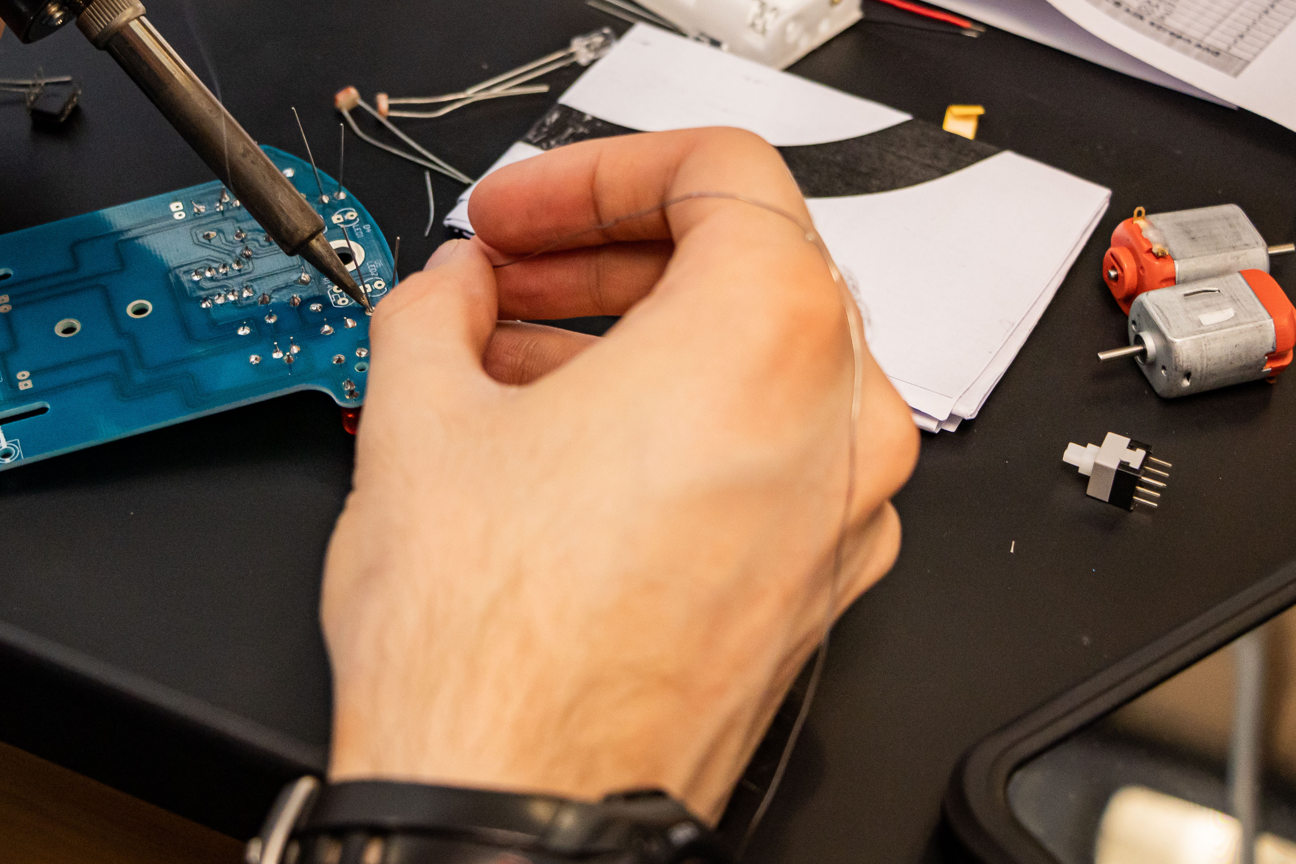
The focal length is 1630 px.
camera to the component lead wire seen at (393, 149) distance pls
No need to be exact. Answer: About 27 centimetres from the camera.
